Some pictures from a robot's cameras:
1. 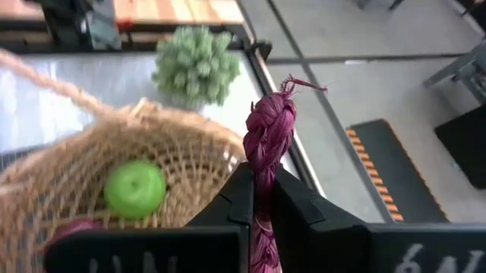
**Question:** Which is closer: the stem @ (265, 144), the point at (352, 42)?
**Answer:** The stem @ (265, 144)

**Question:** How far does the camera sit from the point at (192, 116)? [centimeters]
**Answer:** 23.0 cm

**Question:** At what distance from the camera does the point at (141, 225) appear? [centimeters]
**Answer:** 35.7 cm

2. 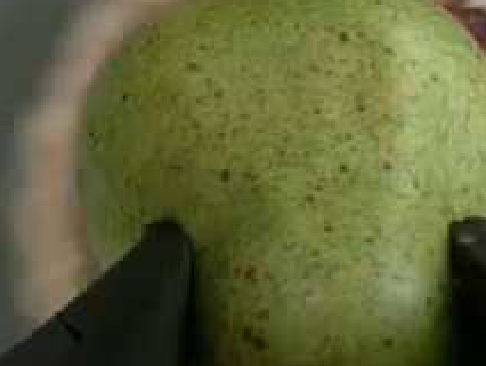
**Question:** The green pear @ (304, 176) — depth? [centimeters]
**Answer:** 10.2 cm

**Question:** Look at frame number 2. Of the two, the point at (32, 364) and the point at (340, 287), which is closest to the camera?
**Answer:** The point at (32, 364)

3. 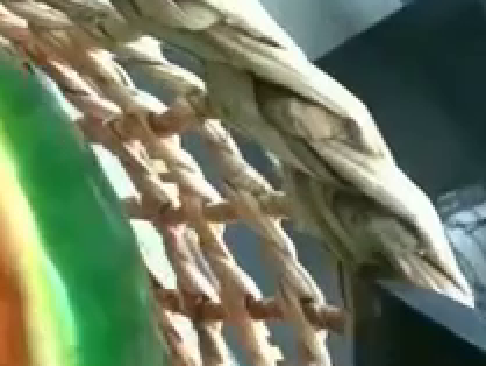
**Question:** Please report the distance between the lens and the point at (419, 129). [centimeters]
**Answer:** 255.5 cm

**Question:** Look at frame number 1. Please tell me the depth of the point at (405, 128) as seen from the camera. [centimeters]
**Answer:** 218.4 cm

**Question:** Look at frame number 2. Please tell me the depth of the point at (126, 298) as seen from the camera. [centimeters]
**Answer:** 8.0 cm

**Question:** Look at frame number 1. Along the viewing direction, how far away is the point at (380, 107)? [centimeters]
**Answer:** 221.4 cm

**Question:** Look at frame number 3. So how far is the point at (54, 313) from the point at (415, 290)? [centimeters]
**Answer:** 4.6 cm

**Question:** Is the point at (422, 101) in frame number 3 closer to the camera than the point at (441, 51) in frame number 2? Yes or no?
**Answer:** No

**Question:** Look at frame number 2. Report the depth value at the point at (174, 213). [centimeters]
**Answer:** 10.8 cm

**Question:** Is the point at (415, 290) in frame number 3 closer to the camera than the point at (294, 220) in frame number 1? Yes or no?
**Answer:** No

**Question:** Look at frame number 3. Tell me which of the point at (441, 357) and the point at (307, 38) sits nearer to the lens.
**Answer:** The point at (441, 357)

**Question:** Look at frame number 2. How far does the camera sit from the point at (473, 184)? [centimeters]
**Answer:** 10.8 cm

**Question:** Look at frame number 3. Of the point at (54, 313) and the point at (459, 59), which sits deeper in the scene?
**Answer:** The point at (459, 59)

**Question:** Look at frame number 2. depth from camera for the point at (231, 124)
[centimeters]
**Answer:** 10.7 cm

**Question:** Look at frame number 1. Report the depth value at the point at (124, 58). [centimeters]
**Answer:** 49.6 cm

